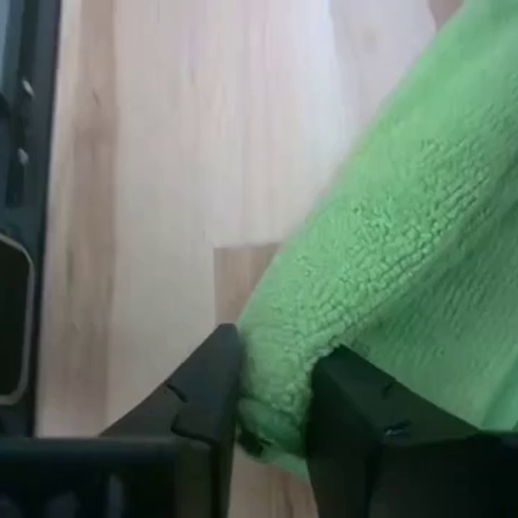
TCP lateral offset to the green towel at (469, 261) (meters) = right by 0.054
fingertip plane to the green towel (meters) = 0.014
